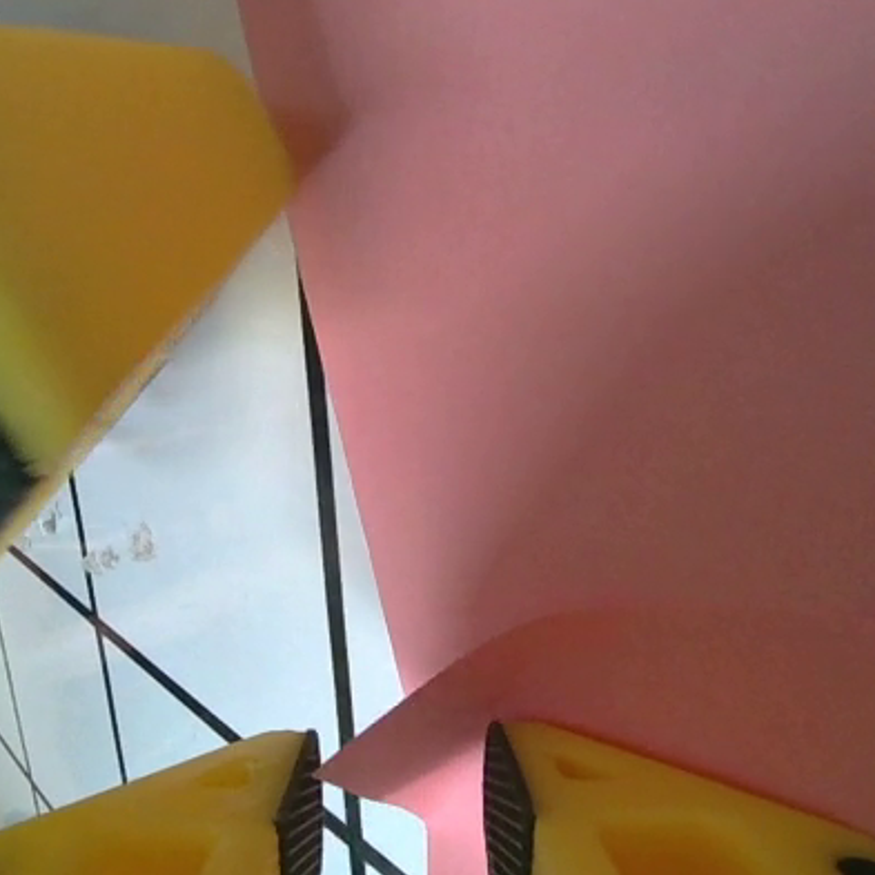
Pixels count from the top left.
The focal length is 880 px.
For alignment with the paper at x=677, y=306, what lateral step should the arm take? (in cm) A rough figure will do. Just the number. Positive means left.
-2
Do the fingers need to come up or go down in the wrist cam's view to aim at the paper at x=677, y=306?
up
